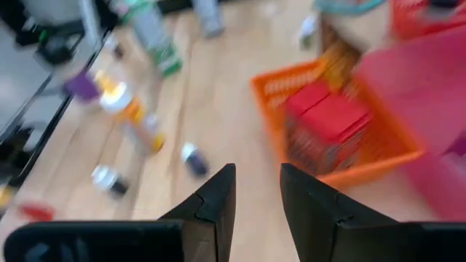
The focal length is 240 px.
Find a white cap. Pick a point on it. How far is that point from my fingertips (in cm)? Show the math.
Where the fingertips would meet: at (257, 171), depth ~ 10.9 cm
White cap: at (104, 174), depth ~ 26.0 cm
Ahead = object depth - fingertip depth = 26.0 - 10.9 = 15.1 cm
Right of the fingertips ~ -15.5 cm
Down from the fingertips ~ 2.9 cm
Total distance = sqrt(ahead**2 + right**2 + down**2) = sqrt(15.1**2 + (-15.5)**2 + 2.9**2) = 21.8 cm
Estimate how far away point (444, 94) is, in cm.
28.3
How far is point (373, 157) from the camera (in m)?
0.240
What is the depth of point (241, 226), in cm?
23.3
